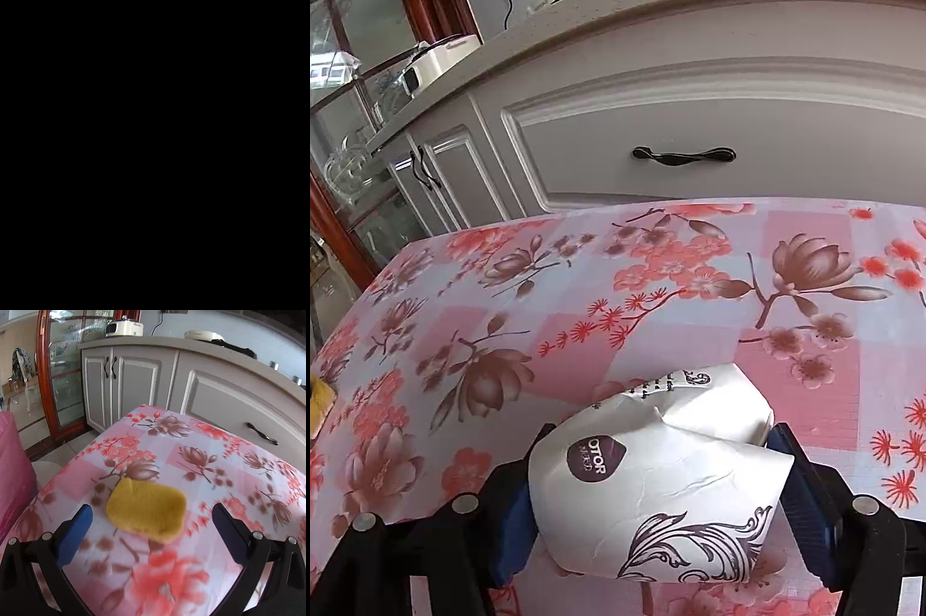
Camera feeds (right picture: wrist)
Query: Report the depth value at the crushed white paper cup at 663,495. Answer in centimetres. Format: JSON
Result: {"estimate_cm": 7.6}
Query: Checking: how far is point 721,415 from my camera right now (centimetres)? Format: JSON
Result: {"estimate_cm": 9.2}
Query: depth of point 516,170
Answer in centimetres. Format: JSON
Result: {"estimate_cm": 59.1}
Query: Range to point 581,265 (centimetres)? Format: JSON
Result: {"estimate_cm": 25.0}
